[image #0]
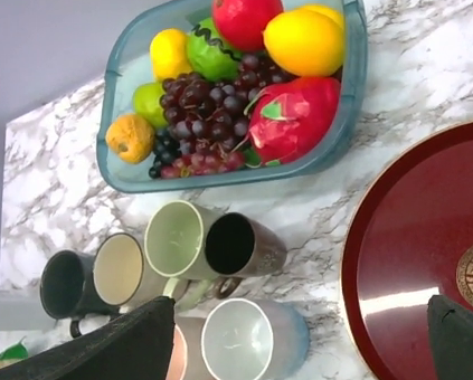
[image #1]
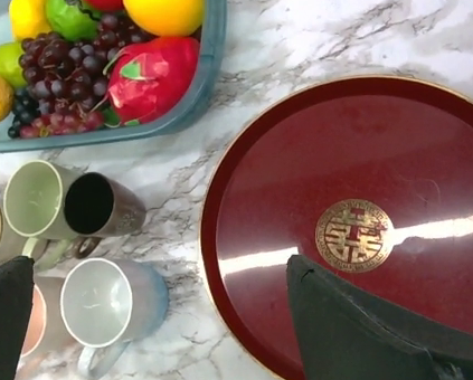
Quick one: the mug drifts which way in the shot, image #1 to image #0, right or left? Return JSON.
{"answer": "right"}
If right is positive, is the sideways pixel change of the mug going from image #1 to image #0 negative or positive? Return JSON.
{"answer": "positive"}
